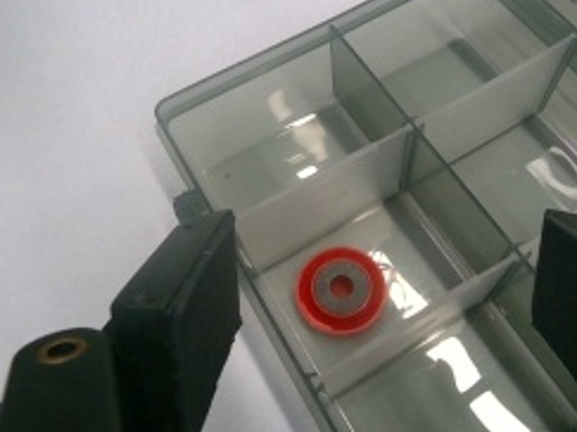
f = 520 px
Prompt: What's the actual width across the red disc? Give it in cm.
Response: About 2.8 centimetres across.

